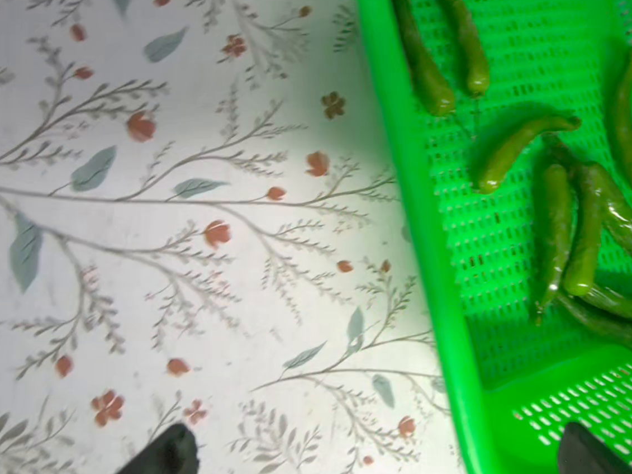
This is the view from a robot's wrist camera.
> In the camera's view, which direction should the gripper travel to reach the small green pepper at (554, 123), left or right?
Right
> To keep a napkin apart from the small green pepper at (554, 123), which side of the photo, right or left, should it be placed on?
Left
